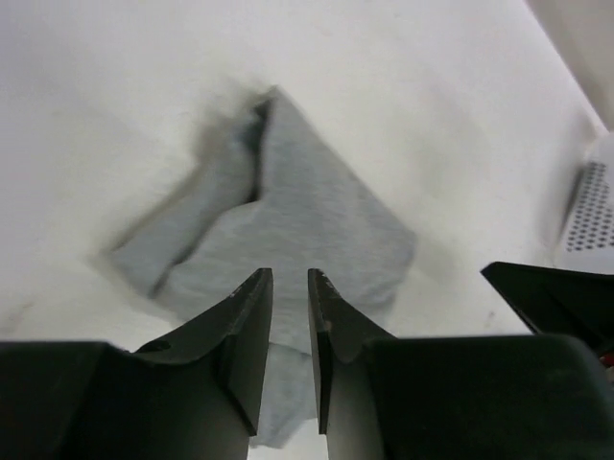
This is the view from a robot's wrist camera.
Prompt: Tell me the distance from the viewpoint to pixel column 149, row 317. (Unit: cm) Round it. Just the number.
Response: 22

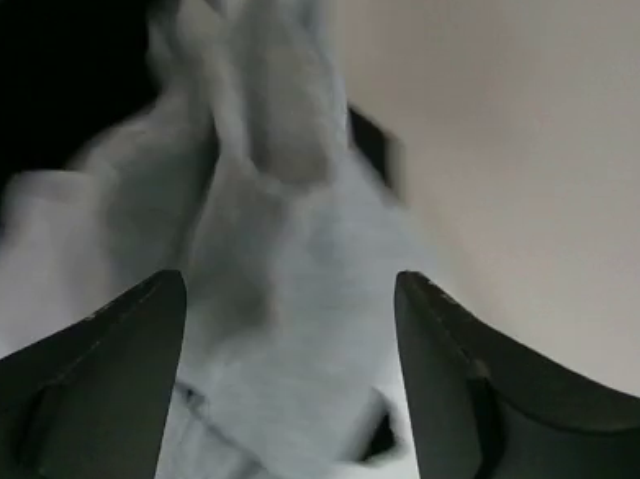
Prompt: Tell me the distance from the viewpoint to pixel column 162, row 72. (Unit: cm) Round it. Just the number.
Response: 24

